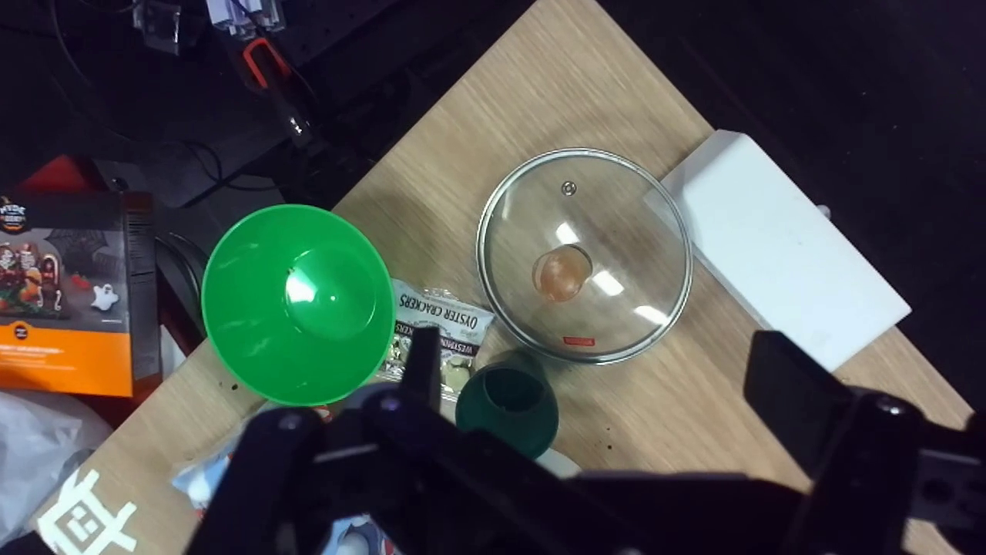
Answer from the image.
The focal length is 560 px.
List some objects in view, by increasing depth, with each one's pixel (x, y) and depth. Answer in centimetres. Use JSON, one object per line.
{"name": "white box", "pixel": [760, 236], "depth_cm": 40.1}
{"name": "glass pot lid", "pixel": [583, 254], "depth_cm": 41.4}
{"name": "dark green cup", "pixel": [511, 398], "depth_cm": 46.3}
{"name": "oyster crackers packet", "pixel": [463, 327], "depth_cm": 48.2}
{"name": "green plastic bowl", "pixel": [299, 305], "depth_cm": 50.5}
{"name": "white plastic bag", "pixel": [45, 437], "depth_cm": 66.3}
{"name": "orange and black box", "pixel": [78, 314], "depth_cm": 68.1}

